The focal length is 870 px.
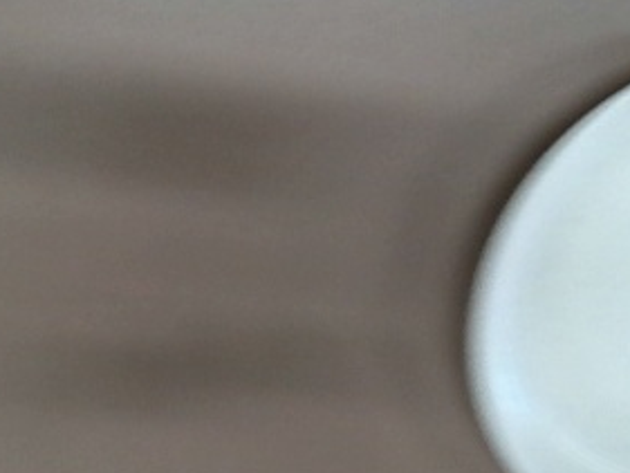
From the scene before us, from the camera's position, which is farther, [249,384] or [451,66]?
[249,384]

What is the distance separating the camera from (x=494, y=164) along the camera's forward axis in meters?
0.32

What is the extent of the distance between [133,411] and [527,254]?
6.35 inches

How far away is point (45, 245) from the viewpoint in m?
0.32

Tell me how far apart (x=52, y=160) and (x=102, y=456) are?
120 mm

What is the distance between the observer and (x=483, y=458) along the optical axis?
0.35 meters

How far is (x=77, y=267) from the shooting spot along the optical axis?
318 millimetres

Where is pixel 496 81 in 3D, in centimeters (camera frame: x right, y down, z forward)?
(6.3, -5.3, 30.8)

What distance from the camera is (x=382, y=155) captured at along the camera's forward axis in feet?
1.03

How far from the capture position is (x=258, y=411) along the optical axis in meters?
0.34

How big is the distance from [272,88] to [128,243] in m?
0.08

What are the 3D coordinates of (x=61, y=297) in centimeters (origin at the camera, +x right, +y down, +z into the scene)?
(-9.5, 2.3, 32.1)

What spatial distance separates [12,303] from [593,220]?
0.22m

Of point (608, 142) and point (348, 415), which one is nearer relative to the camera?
point (608, 142)

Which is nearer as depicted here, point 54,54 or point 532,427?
point 54,54

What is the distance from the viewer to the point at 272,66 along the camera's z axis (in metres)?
0.30

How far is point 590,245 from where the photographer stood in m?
0.32

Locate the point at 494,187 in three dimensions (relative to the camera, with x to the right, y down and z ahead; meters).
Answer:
(0.064, -0.017, 0.318)

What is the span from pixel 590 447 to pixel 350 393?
96mm

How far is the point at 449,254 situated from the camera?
32.4cm

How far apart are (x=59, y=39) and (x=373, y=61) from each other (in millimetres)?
108
